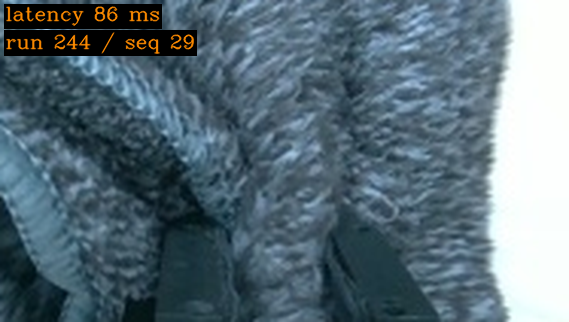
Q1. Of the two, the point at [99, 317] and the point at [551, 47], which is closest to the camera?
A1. The point at [99, 317]

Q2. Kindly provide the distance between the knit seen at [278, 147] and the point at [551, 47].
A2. 5.4 inches

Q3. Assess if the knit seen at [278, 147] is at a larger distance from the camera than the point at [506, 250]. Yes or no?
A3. No

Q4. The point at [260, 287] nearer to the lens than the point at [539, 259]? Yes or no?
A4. Yes

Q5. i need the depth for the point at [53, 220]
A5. 3.7 inches

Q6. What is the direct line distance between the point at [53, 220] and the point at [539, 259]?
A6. 5.3 inches

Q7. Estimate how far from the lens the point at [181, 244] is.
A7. 3.6 inches

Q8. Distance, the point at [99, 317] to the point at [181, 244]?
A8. 0.7 inches

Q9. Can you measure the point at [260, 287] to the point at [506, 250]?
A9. 4.3 inches

